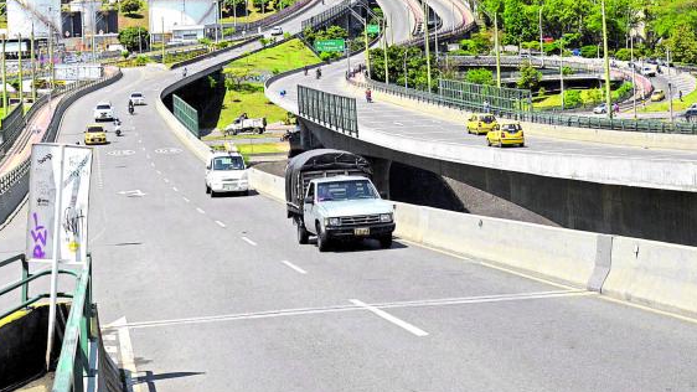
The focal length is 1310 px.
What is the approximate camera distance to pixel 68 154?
1359 cm

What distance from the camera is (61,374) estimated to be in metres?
7.24

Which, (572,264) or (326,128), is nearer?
(572,264)

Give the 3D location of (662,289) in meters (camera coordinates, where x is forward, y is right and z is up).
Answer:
(17.98, 4.23, -1.25)

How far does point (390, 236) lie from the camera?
27.9 metres

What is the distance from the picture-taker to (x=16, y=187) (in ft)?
165

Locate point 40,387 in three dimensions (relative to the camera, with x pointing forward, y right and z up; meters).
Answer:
(13.42, -3.15, -1.96)

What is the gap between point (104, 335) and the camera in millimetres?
17409

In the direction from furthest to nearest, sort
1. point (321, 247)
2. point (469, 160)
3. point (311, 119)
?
point (311, 119), point (469, 160), point (321, 247)

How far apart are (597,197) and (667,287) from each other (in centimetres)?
2187

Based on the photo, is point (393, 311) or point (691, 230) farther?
point (691, 230)

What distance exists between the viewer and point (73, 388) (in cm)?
835

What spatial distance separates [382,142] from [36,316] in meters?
43.1

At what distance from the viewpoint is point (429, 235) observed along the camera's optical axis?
28.9 meters

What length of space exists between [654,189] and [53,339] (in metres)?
25.1

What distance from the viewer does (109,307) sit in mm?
20484

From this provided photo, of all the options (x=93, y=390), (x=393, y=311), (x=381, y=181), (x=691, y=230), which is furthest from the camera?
(x=381, y=181)

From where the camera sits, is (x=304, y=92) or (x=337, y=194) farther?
(x=304, y=92)

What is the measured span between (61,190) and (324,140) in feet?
194

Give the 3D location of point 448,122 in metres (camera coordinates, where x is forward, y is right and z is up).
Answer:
(77.32, 5.86, 4.35)

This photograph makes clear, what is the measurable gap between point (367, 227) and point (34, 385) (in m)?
14.6

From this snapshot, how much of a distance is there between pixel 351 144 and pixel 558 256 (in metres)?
43.2

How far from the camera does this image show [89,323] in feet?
38.9
